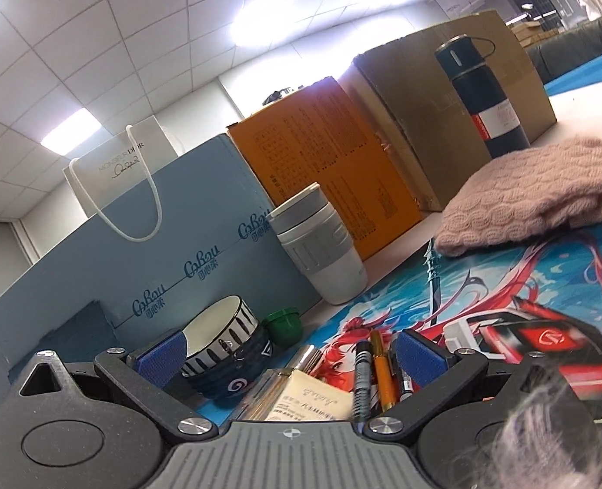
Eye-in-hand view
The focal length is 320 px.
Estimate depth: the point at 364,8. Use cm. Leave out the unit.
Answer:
381.9
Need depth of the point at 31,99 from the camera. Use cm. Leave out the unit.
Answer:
168.1
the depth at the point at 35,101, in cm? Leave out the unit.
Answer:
173.2
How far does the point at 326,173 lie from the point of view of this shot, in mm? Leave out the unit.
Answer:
489
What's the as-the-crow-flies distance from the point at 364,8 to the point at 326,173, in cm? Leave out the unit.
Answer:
484.4
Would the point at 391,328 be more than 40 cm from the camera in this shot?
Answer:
no
